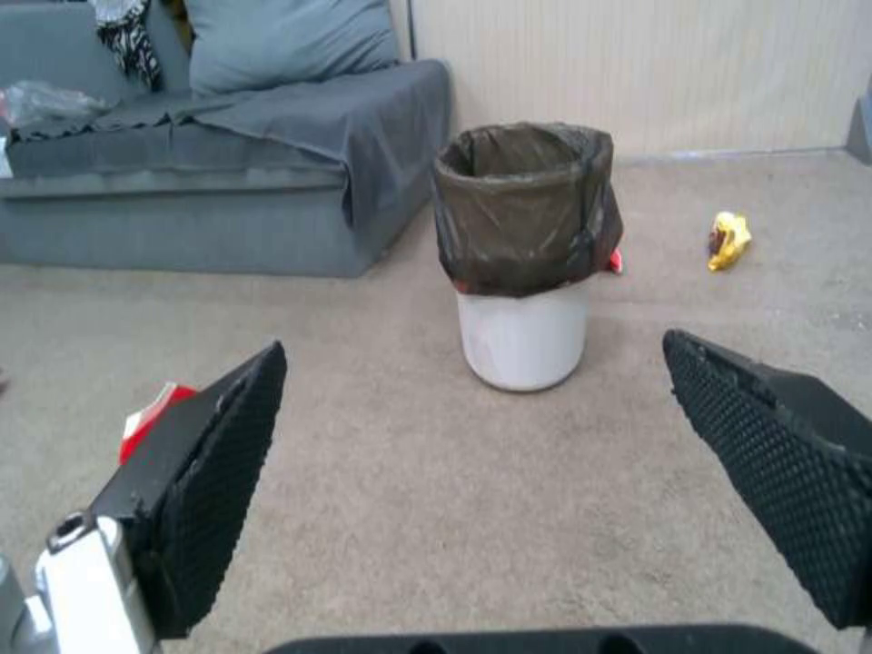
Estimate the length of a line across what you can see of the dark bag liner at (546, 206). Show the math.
Real size ≈ 24.6 cm
Endpoints: (436, 219), (615, 199)
Size in pixels = √((615 − 436)² + (219 − 199)²) = 180 px
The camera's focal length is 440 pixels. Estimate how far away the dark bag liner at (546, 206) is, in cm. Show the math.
Depth = focal length × real size / size in pixels = 440 × 24.6 / 180 = 60.1 cm
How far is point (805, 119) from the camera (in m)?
1.31
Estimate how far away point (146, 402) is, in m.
0.76
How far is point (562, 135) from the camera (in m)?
0.69
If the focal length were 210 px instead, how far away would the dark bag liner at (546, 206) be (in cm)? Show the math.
Depth = focal length × real size / size in pixels = 210 × 24.6 / 180 = 28.7 cm
